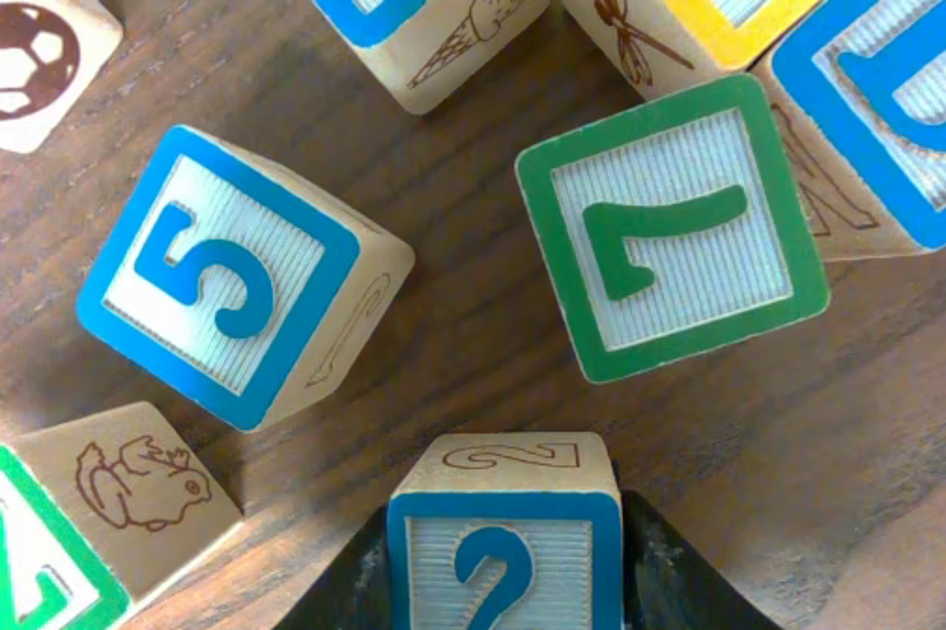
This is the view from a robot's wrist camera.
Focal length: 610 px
Input: Suppose a calibration error shifted a marker from the cube @ 503,526 to the block @ 685,270. In which direction is the shift, right or left?
Output: Right.
Input: If the image were rotated 90 degrees clockwise, would the block @ 685,270 be above or below the cube @ 503,526?
Output: Below.
